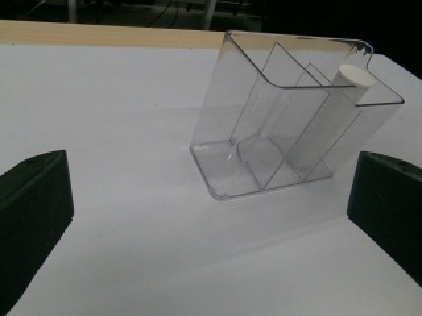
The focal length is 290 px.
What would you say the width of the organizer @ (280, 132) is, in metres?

0.13m

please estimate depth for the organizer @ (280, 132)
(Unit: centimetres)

17cm

